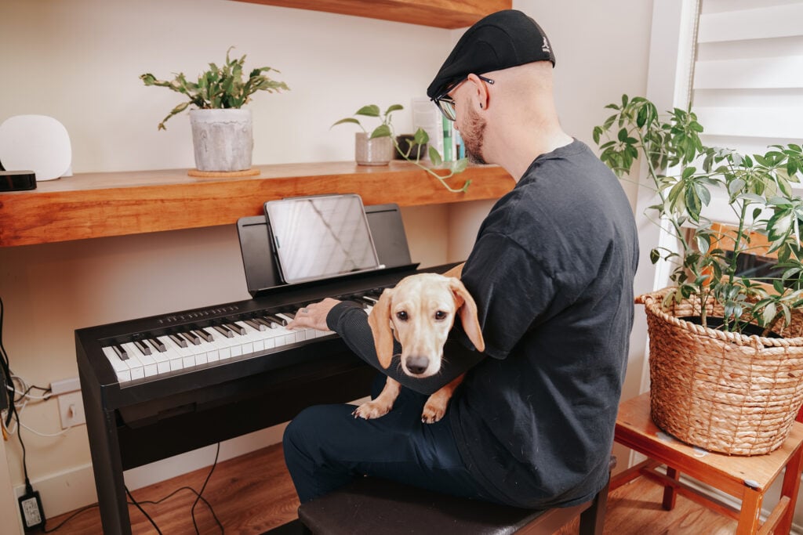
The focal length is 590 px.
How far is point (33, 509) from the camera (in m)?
1.856
